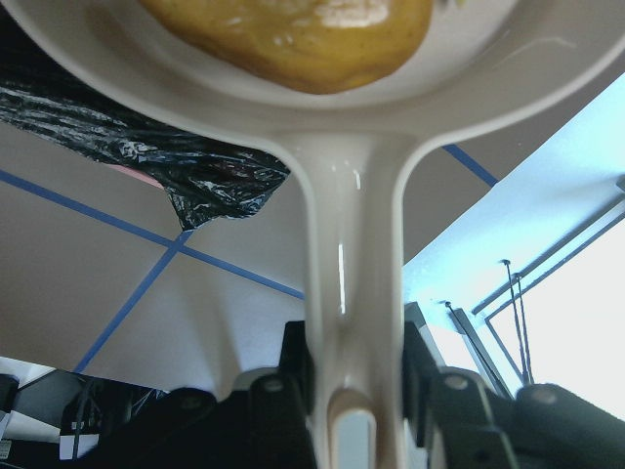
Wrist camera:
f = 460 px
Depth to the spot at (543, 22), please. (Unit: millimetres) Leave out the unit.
170
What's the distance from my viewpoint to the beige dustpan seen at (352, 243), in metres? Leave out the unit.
0.143
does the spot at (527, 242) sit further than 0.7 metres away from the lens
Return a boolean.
true
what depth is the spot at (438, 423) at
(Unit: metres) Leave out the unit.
0.091
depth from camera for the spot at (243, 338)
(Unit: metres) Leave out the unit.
0.570
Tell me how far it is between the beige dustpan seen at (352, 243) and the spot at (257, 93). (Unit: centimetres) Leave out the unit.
7.5
